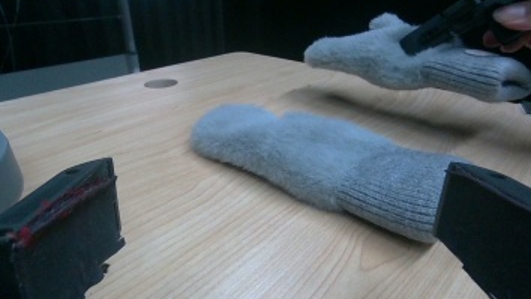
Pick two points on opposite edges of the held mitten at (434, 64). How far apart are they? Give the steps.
Real size ≈ 18.3 cm
Edges: (339, 36), (529, 93)
Apparent size = √((529 − 339)² + (93 − 36)²) = 198 px
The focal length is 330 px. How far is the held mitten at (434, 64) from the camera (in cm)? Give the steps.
Depth = focal length × real size / apparent size = 330 × 18.3 / 198 = 30.5 cm
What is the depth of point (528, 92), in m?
0.276
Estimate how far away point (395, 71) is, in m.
0.320
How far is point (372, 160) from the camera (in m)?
0.214
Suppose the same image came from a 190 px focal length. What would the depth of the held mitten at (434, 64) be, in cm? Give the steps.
Depth = focal length × real size / apparent size = 190 × 18.3 / 198 = 17.6 cm
